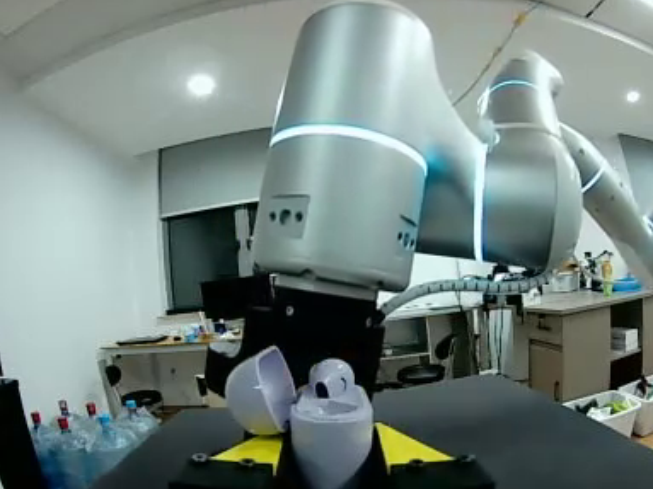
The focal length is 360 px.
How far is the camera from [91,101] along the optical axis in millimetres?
2007

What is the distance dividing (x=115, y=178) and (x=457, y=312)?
3168 mm

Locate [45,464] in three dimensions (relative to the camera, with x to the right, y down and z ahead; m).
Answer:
(-1.447, 1.041, 1.131)

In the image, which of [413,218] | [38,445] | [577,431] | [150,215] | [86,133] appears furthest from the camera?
[150,215]

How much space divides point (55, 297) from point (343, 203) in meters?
2.512

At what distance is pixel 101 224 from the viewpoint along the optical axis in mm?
2569

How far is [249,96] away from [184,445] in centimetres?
256.8

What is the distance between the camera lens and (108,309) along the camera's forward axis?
249.9cm

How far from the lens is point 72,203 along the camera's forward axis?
7.185ft

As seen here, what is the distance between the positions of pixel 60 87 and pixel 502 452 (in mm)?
2733

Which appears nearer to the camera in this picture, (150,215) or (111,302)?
(111,302)

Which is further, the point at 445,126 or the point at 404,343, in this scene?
the point at 404,343

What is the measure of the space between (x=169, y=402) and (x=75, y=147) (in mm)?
2340

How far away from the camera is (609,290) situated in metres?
1.694

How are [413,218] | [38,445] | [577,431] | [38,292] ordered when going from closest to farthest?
[413,218], [577,431], [38,445], [38,292]

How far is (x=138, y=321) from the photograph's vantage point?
2.935m

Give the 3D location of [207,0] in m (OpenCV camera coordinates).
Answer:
(-0.617, -1.311, 1.502)

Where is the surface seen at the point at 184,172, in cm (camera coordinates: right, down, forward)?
(-133.3, -70.8, 319.1)

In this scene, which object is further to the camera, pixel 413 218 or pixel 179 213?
pixel 179 213

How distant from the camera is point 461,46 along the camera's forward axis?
2.051 meters

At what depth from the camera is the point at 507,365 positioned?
2.284m

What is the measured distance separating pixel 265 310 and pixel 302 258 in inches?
1.88

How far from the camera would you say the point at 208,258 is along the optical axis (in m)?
3.144
